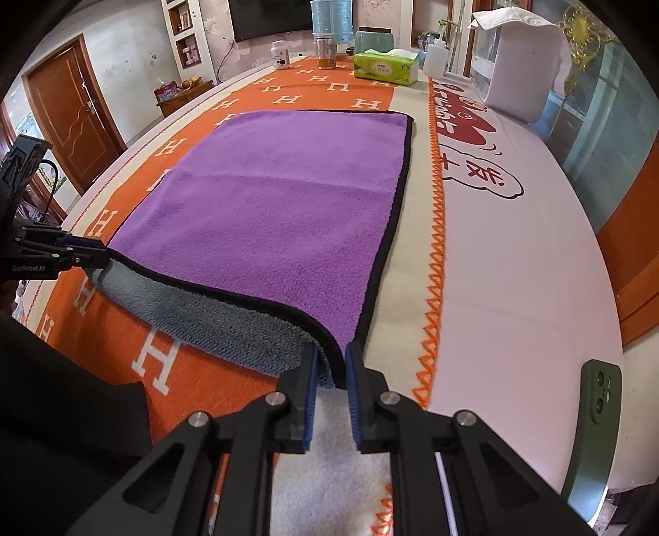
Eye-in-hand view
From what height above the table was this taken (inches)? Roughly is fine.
6 inches

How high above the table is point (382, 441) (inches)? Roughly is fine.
3 inches

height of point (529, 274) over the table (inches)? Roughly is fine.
0 inches

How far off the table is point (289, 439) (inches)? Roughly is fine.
3 inches

